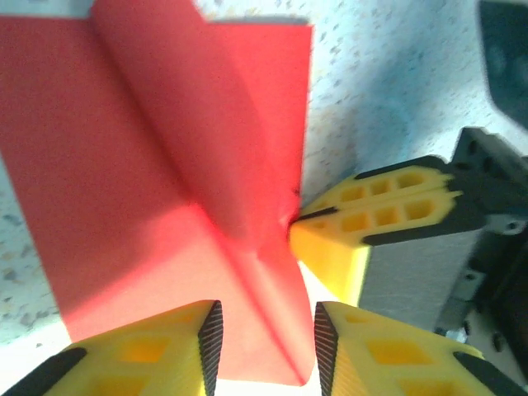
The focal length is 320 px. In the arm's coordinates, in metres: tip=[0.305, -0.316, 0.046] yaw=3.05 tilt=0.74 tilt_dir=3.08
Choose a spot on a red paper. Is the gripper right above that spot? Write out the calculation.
Red paper: at (158, 212)
Going straight down, the gripper lands at: (203, 260)
Gap right in the image ≈ -0.013 m
Gap up in the image ≈ 0.024 m
Image right, in the arm's axes = (cos(yaw), sin(yaw)) = (cos(3.05), sin(3.05)) = (-0.996, 0.091)
Image up, in the arm's axes = (-sin(yaw), cos(yaw)) = (-0.091, -0.996)
Move = gap right × image right + gap up × image up = -0.013 × (-0.996, 0.091) + 0.024 × (-0.091, -0.996) = (0.011, -0.025) m
New position = tip + move = (0.305, -0.316) + (0.011, -0.025) = (0.316, -0.341) m
Distance to move = √(0.011² + (-0.025)²) = 0.027 m
Lined up (within 0.02 m)? 0.027 ≥ 0.02, so no
